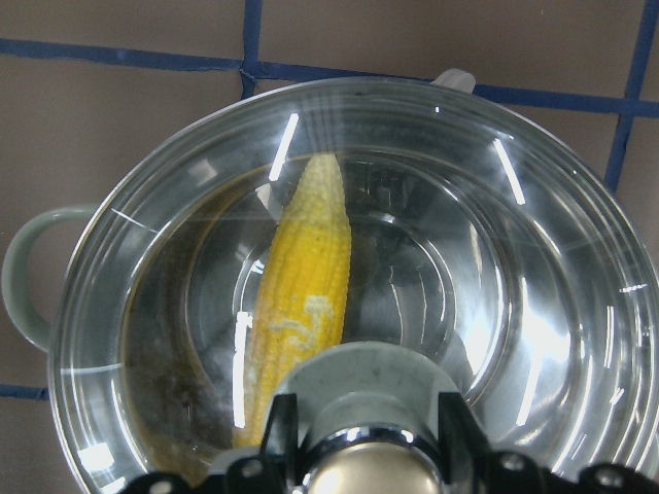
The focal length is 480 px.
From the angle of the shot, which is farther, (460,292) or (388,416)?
(460,292)

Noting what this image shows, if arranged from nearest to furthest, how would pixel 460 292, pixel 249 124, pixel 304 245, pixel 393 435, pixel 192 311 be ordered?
pixel 393 435, pixel 249 124, pixel 304 245, pixel 192 311, pixel 460 292

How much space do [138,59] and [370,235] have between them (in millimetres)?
178

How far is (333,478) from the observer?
130 millimetres

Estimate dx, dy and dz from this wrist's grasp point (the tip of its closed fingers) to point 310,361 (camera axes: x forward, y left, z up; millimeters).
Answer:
(2, 19, 19)

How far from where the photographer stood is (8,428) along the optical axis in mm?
356

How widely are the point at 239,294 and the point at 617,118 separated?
260 millimetres

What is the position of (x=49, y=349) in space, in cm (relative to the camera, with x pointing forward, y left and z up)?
(19.2, 11.3, -4.1)

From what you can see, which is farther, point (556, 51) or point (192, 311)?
point (556, 51)

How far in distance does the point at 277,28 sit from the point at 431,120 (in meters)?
0.15

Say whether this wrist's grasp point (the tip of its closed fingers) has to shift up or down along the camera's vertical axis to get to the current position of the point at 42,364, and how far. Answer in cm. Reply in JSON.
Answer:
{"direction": "down", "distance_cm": 2.7}

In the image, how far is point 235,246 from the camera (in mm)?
267

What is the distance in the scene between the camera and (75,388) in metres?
0.20

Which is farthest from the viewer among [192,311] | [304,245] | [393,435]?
[192,311]

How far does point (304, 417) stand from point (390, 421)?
29 millimetres

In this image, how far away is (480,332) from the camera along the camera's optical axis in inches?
11.31

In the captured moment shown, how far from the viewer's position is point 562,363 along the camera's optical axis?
0.22 metres

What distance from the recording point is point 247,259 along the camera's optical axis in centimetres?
27.1

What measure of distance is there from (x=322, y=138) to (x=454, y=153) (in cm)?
5.2

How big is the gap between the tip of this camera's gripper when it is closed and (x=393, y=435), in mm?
27

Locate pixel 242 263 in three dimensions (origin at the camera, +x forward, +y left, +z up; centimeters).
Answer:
(27.0, 5.0, -1.0)

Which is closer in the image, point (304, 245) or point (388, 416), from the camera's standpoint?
point (388, 416)

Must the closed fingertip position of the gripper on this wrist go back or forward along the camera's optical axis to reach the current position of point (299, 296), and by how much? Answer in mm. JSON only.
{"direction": "forward", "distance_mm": 75}

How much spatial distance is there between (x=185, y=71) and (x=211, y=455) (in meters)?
0.22

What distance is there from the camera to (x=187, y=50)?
0.957 ft

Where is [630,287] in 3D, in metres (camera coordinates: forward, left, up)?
(0.188, -0.117, -0.016)

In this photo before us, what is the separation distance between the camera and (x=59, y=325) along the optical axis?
19.0 cm
